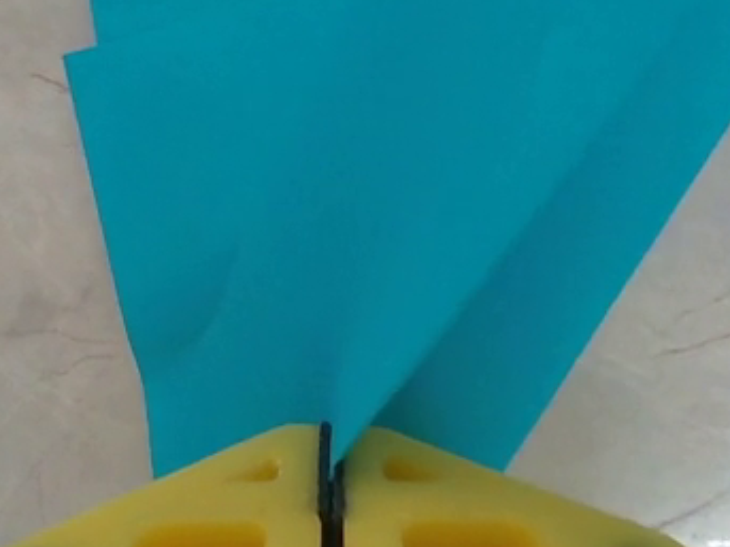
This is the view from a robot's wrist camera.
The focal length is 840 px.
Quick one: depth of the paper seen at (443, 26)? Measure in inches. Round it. About 4 in.
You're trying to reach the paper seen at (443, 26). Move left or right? Right.
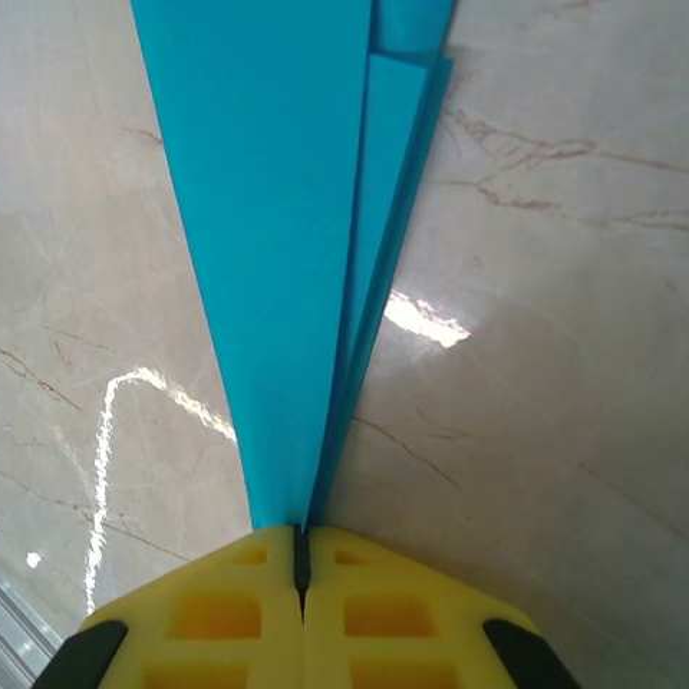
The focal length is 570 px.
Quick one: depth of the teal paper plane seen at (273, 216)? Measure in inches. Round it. About 3 in.
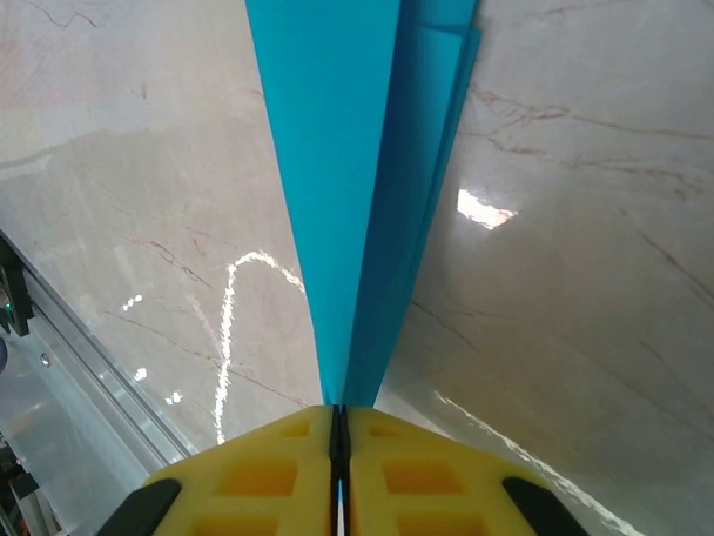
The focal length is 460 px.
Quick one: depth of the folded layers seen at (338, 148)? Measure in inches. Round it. About 3 in.
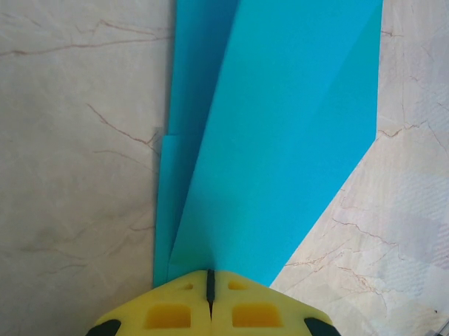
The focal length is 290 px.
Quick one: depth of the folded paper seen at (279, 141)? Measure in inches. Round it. About 3 in.
